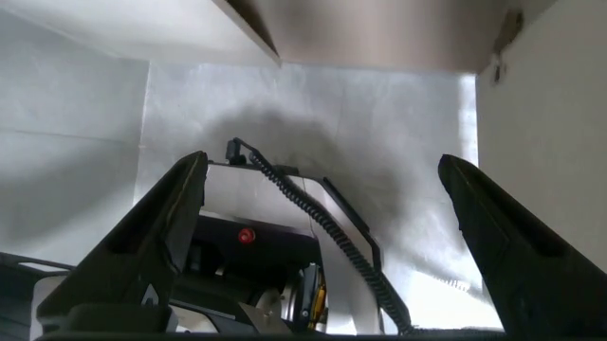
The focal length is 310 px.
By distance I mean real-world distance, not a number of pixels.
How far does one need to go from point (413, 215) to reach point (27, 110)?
32.31 inches

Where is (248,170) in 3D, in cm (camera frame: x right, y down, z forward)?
(-9.5, 0.2, 55.6)

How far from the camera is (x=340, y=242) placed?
52.1cm

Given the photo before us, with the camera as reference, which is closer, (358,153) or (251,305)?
(251,305)

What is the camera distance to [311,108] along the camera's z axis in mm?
769

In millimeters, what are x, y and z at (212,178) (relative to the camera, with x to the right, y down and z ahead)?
(-163, 16, 571)

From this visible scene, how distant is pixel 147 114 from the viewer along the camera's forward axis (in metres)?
0.878

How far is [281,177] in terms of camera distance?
526mm

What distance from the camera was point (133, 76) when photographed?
816 mm

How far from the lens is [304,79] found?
2.519ft

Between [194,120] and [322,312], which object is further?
[194,120]

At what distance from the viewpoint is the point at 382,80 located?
726 millimetres

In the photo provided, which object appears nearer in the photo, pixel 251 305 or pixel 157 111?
pixel 251 305

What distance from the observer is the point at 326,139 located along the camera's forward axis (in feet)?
2.487

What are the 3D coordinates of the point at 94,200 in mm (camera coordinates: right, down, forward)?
(-527, 77, 788)

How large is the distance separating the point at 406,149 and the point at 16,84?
2.582 feet

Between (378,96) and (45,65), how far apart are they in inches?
27.45

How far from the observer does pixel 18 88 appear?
1.915 feet

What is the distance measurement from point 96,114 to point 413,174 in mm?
756

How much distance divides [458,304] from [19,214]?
94.4 cm

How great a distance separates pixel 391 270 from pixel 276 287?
303 mm
